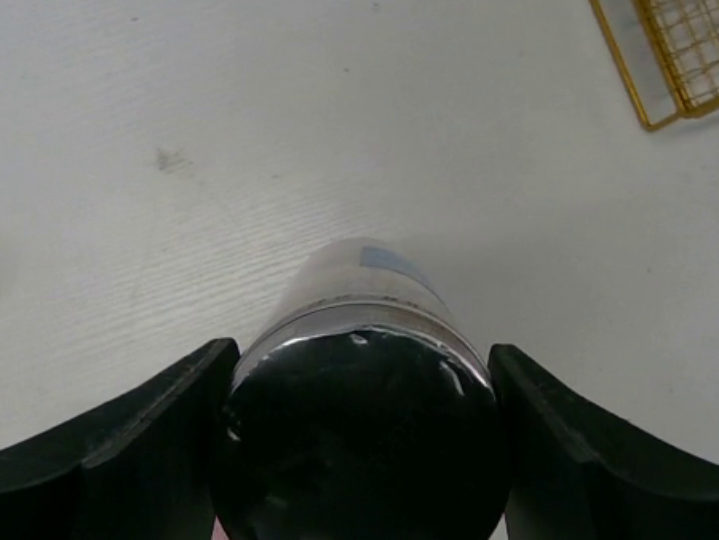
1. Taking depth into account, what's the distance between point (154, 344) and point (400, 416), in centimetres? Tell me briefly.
The distance separating point (154, 344) and point (400, 416) is roughly 25.5 centimetres.
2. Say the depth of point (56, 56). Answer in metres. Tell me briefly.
From where the picture was taken, point (56, 56) is about 0.339 metres away.
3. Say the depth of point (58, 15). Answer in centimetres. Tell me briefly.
Seen from the camera, point (58, 15) lies at a depth of 34.0 centimetres.
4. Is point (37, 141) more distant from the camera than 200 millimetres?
Yes.
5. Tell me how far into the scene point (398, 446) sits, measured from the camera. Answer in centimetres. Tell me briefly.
From where the picture was taken, point (398, 446) is about 11.0 centimetres away.
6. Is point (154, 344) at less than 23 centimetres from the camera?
No.
